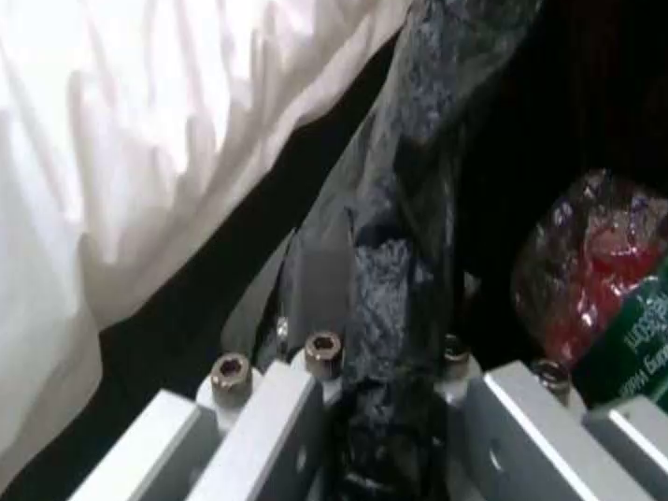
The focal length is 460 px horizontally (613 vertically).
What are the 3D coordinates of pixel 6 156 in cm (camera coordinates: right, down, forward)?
(-19.0, -4.1, 25.6)

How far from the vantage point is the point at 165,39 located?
0.346m

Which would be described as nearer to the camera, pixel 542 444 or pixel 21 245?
pixel 542 444

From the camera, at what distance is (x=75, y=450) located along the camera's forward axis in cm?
35.0

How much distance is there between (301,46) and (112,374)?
0.918 ft

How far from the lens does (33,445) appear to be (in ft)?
0.954

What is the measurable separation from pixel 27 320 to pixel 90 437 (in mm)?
131

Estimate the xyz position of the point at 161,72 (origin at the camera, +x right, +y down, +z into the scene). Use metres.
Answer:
(-0.132, -0.102, 0.340)

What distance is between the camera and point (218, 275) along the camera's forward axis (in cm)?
43.9

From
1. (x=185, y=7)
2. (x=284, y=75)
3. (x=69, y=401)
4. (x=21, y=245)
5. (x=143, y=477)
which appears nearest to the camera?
(x=143, y=477)

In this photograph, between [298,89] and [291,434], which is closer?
[291,434]

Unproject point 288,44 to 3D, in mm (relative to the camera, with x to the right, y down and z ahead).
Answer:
(-44, -147, 427)

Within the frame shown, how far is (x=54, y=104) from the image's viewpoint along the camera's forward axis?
0.920 feet

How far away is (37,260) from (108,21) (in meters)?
0.140

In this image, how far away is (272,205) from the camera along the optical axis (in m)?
0.482

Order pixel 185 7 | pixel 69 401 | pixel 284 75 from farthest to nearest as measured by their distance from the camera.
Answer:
pixel 284 75 → pixel 185 7 → pixel 69 401

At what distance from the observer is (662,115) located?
0.605ft

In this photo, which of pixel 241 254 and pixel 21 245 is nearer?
pixel 21 245

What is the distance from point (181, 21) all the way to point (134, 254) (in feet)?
0.478

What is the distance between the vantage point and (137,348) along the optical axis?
38.1 cm

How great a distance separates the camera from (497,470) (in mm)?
86

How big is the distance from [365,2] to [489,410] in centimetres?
48.7

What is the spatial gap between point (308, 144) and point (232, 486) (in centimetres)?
45.7
